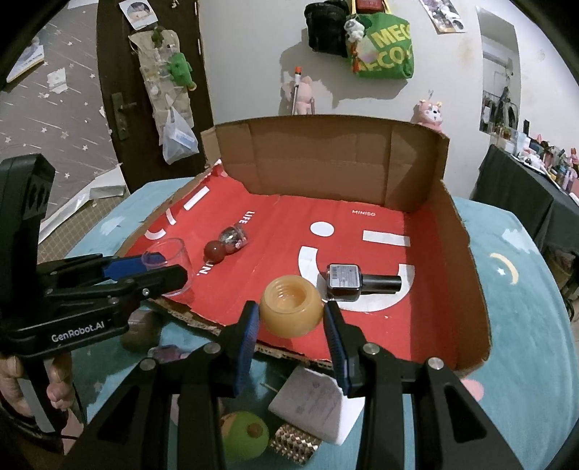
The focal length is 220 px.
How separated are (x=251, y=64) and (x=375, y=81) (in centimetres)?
74.9

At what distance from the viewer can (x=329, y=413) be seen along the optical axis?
0.12 m

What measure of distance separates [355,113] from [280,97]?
46.3cm

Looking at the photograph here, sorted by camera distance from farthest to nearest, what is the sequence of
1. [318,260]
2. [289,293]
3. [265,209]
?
1. [265,209]
2. [318,260]
3. [289,293]

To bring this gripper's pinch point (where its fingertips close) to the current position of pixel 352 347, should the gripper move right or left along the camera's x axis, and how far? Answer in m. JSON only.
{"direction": "right", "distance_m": 0.022}

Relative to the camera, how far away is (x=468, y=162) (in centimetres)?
93.0

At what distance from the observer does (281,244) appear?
0.28m

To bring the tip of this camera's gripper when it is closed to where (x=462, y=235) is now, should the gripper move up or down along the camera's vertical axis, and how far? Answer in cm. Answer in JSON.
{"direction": "up", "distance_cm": 5.1}

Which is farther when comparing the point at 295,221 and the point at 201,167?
the point at 201,167

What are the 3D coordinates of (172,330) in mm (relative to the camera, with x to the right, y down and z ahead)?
(-123, 83, 196)

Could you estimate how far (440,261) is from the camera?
20.2 centimetres

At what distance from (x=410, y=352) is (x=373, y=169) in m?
0.24

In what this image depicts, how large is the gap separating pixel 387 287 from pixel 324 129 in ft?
0.74

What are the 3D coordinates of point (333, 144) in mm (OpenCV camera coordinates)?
(62, -152, 286)

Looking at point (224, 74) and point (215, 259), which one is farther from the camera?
point (224, 74)

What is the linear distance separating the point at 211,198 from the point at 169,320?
20.8cm

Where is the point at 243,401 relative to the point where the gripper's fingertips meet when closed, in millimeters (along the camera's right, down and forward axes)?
(-39, 84, 16)

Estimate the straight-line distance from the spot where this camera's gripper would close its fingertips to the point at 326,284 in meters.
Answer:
0.09

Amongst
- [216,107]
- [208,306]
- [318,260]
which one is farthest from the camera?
[216,107]

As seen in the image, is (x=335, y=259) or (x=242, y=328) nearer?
(x=242, y=328)

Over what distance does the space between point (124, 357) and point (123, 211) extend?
1.356 ft

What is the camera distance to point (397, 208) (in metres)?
0.31

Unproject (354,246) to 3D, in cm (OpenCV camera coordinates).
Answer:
(7.9, -0.5, 26.8)

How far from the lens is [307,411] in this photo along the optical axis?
12.0cm

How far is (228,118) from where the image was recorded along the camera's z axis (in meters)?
1.31

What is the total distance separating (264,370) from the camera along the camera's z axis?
0.17m

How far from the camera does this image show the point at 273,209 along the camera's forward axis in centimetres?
34.4
